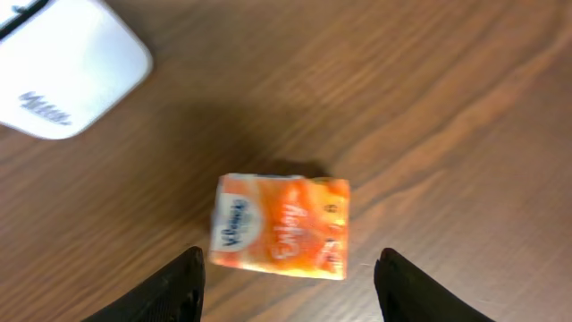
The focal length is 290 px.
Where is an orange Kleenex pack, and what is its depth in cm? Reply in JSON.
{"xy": [279, 226], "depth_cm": 15.2}
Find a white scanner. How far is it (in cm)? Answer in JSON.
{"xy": [62, 72], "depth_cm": 15.4}
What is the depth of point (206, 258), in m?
0.182
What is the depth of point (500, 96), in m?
0.193
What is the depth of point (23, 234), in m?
0.190
